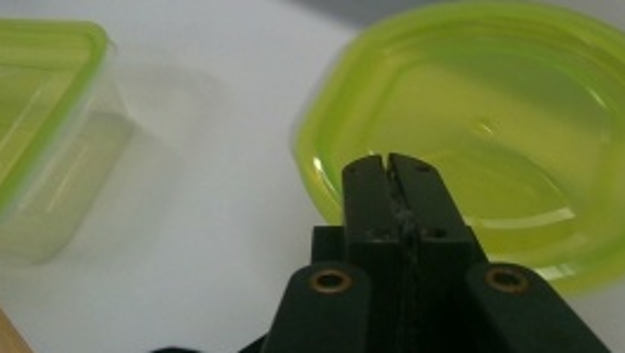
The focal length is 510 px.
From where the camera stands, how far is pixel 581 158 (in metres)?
0.185

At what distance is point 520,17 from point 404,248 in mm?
152

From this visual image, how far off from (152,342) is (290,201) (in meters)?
0.077

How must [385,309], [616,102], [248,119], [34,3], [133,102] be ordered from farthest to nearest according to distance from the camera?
[34,3] → [133,102] → [248,119] → [616,102] → [385,309]

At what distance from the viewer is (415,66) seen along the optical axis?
20.7cm

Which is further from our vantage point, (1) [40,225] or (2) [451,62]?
(1) [40,225]

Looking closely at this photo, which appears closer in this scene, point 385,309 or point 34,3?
point 385,309

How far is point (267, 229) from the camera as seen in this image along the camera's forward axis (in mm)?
214

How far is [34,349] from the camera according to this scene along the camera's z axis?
0.210 m

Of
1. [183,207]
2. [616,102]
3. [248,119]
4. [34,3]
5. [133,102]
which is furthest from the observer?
[34,3]

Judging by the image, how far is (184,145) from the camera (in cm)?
25.0

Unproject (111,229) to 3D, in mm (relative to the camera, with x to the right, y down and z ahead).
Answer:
(-88, 23, 232)

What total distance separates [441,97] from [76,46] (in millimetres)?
168

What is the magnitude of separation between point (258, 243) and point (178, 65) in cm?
12.6

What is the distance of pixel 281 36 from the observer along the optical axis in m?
0.277

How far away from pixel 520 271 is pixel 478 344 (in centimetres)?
1.4

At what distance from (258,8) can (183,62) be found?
0.176 feet

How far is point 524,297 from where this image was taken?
0.068 m

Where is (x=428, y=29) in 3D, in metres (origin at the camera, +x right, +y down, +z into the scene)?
(0.047, -0.060, 0.204)

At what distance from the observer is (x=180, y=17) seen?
1.006 ft

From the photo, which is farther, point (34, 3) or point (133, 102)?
point (34, 3)

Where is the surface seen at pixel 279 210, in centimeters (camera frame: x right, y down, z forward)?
(-1.4, 1.4, 21.8)

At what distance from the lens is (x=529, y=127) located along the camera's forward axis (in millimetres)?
196
